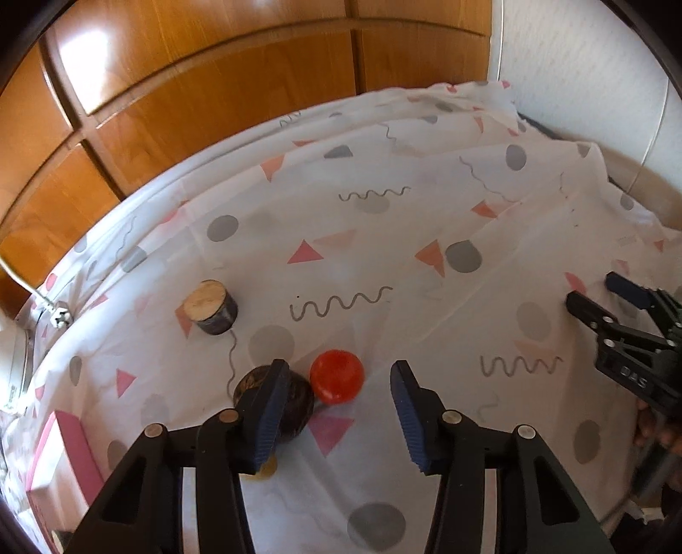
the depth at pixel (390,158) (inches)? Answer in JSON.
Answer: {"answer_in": 9.6}
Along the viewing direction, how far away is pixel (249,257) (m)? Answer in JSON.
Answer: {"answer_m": 0.199}
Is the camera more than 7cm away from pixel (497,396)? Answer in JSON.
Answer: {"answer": true}
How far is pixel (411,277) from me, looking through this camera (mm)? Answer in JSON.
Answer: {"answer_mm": 177}
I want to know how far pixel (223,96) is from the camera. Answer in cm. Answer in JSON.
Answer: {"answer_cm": 23.6}
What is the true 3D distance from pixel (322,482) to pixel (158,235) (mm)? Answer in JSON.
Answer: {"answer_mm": 239}
